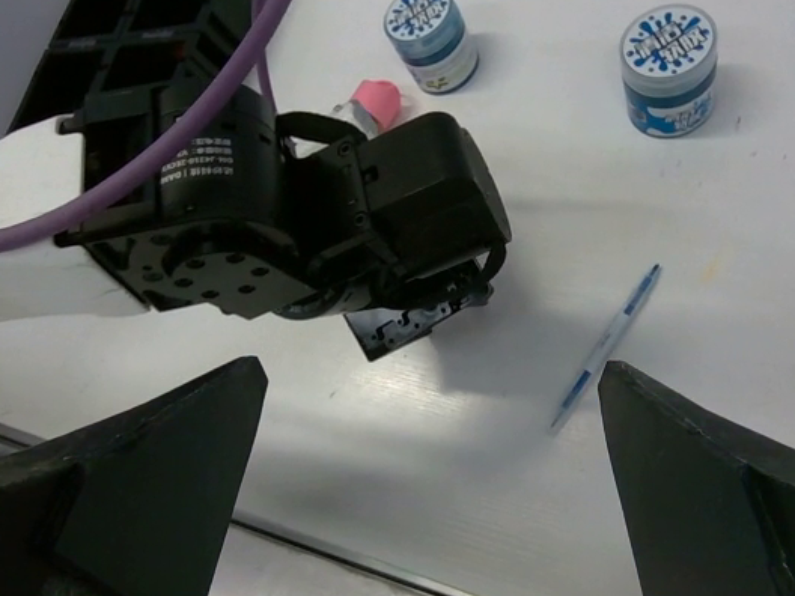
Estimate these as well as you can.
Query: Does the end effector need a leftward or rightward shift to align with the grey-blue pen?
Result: right
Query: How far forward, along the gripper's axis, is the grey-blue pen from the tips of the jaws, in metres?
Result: 0.173 m
